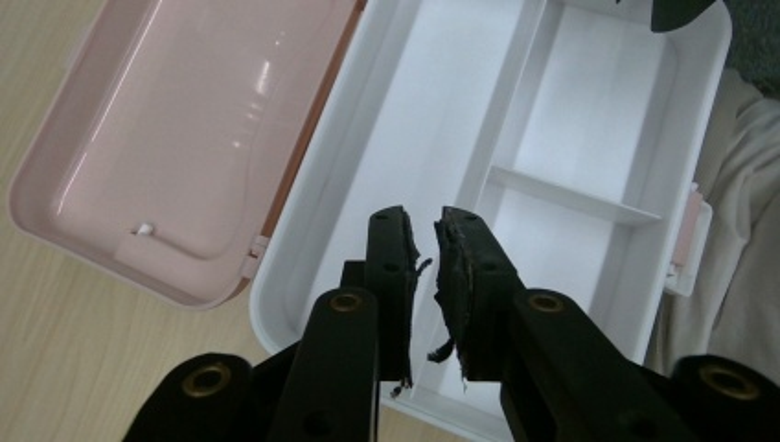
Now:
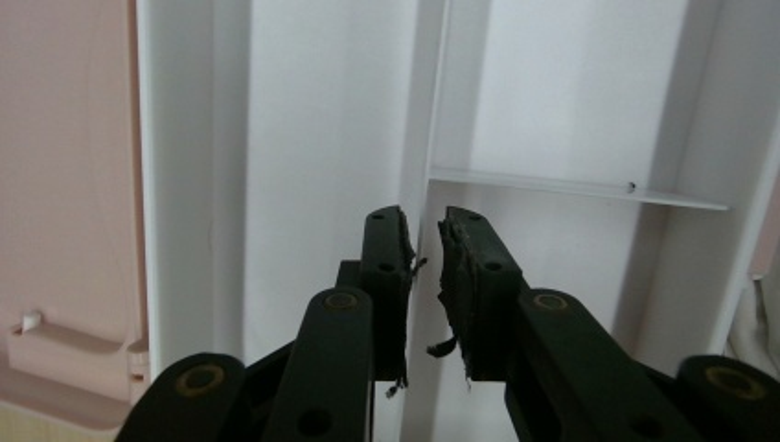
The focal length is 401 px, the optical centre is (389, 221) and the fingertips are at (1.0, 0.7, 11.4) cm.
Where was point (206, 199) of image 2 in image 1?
[328, 161]
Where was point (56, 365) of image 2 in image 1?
[154, 263]
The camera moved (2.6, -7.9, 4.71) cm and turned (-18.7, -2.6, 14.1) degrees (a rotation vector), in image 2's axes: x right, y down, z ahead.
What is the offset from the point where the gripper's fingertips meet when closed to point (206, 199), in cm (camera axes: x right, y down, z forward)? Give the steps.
Same point in image 1: (328, 161)
Lens distortion: small
With the camera's turn undone = (328, 161) rotated by (18.7, 2.6, -14.1) degrees = (310, 34)
Disparity in y = 34 − 199 = -165 px
Pixels from centre = 34 − 221 = -187 px
Depth = (focal length × move down − pixels from centre × move ahead) / disparity = (401 × (-7.9) − (-187) × 4.71) / (-165) = (-3167.9 − (-880.77)) / (-165) = -2287.13 / (-165) = 13.9 cm
Right of the camera = (x − centre x) × depth / focal length = (206 − 389) × 13.9 / 401 = -6.3 cm
Down from the camera = (y − centre y) × depth / focal length = (199 − 221) × 13.9 / 401 = -0.8 cm
From the fingertips = (right, down, depth) − fingertips = (-6.3, -0.8, 13.9) − (1.0, 0.7, 11.4) = (-7.3, -1.5, 2.5) cm
Between the fingers? no
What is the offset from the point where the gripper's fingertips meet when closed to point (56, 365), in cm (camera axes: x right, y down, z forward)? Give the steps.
Same point in image 1: (154, 263)
Lens distortion: small
With the camera's turn undone = (154, 263) rotated by (18.7, 2.6, -14.1) degrees = (179, 186)
Disparity in y = 186 − 365 = -179 px
Pixels from centre = 186 − 221 = -35 px
Depth = (focal length × move down − pixels from centre × move ahead) / disparity = (401 × (-7.9) − (-35) × 4.71) / (-179) = (-3167.9 − (-164.85)) / (-179) = -3003.05 / (-179) = 16.8 cm
Right of the camera ≈ -14.2 cm
Down from the camera ≈ 6.1 cm
From the fingertips = (right, down, depth) − fingertips = (-14.2, 6.1, 16.8) − (1.0, 0.7, 11.4) = (-15.2, 5.4, 5.4) cm
Between the fingers? no
